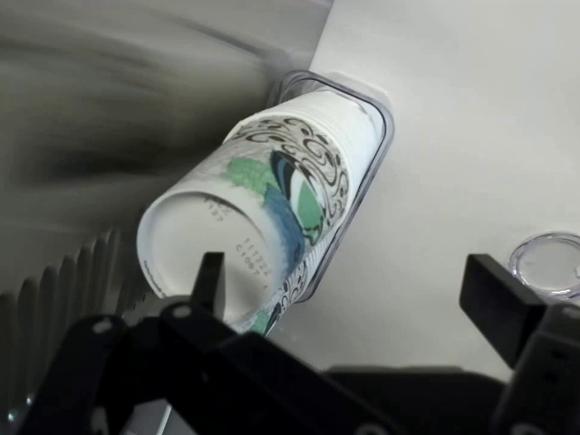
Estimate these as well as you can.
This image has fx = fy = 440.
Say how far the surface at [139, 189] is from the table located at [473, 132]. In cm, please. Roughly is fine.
Approximately 33 cm.

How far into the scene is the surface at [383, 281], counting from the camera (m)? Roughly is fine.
Approximately 0.52 m.

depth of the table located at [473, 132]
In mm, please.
Approximately 437 mm.

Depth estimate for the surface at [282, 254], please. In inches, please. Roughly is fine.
Approximately 7 in.

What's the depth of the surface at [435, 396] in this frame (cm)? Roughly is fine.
Approximately 9 cm.

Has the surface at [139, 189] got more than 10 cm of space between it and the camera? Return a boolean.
True

